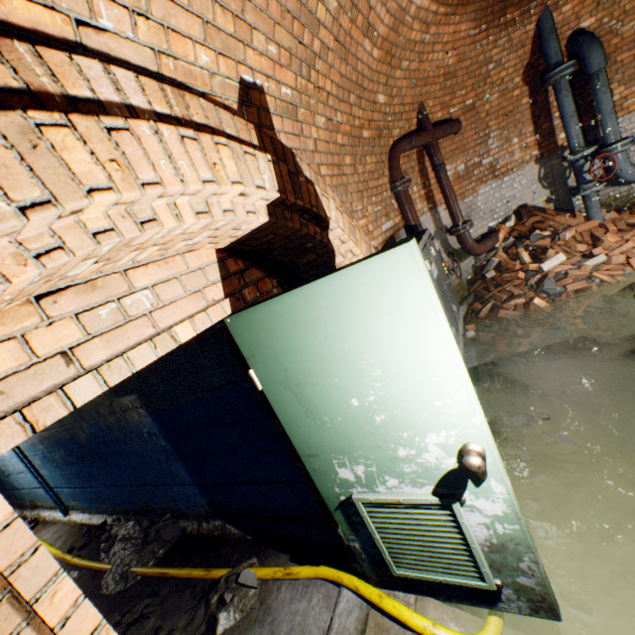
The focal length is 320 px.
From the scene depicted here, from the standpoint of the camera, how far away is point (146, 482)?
12.1 ft

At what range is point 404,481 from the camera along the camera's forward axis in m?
1.68

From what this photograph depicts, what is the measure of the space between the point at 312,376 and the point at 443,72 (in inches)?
210

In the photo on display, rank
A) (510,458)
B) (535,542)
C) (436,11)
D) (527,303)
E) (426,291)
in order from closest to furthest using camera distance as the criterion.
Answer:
(426,291), (535,542), (510,458), (436,11), (527,303)

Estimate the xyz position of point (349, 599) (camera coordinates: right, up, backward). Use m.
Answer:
(0.22, -1.92, -2.16)

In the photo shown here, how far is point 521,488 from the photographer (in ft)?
8.62

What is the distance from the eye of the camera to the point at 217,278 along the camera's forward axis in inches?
68.1

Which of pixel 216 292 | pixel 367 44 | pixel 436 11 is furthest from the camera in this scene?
pixel 436 11

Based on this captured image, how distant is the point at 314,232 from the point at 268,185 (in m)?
0.52

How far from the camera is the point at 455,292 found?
559cm

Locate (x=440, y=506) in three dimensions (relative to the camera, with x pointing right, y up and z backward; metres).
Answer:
(0.63, -0.97, -1.62)

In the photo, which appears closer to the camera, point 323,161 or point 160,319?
point 160,319

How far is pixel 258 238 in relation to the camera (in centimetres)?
177

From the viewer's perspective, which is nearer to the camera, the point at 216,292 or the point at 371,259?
the point at 371,259

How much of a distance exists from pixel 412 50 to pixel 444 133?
1.37 metres

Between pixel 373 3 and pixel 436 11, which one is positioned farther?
pixel 436 11

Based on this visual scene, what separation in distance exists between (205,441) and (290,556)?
122 cm

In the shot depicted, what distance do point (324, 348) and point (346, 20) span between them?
281 centimetres

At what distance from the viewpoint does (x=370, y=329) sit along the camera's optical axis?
1.41m

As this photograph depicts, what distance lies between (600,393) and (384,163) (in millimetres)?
3582

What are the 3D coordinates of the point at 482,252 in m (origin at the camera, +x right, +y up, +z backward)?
(2.78, 1.09, -5.34)

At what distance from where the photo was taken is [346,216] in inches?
87.6

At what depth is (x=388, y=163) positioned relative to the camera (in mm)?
4398
